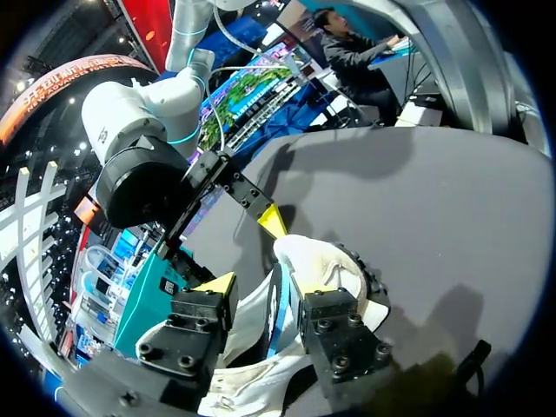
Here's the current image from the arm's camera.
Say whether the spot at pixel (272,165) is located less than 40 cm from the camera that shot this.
no
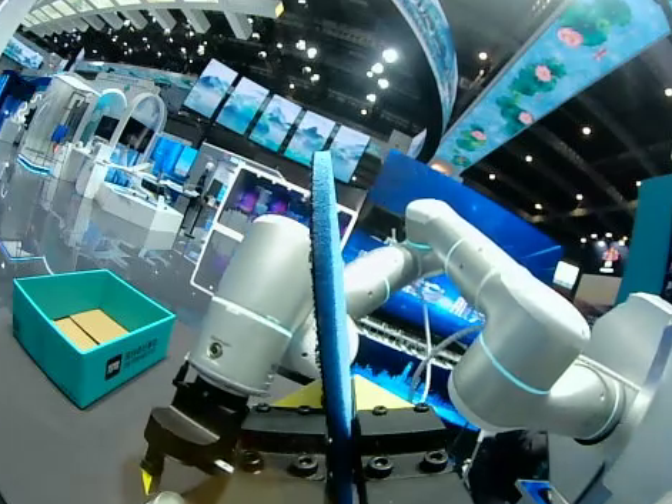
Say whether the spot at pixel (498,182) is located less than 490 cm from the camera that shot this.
no
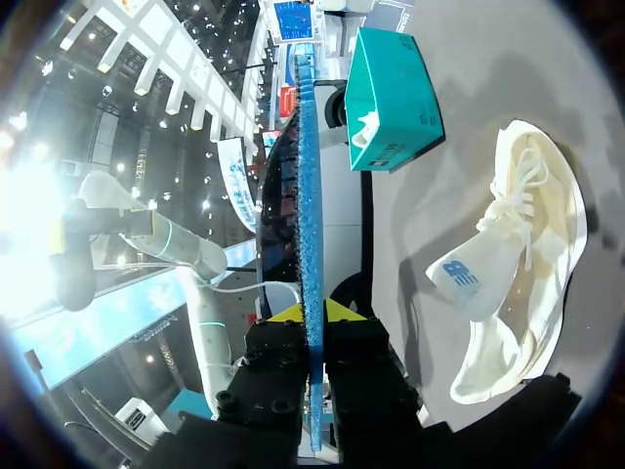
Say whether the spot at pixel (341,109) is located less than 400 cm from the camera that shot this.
yes
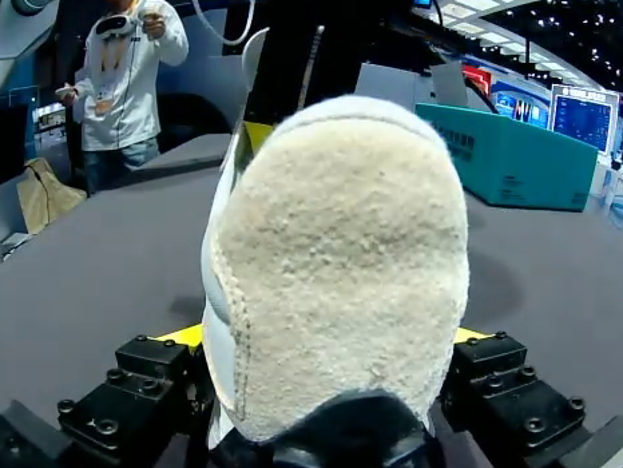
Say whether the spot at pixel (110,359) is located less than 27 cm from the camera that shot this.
yes
